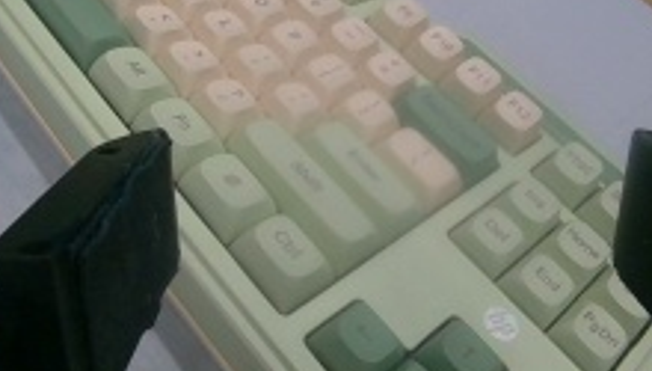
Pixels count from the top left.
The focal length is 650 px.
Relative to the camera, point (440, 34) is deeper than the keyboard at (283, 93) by 0.035 m.
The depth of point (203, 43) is 0.208 m.
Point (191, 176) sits 0.172 m from the camera.
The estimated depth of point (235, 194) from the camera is 0.168 m.
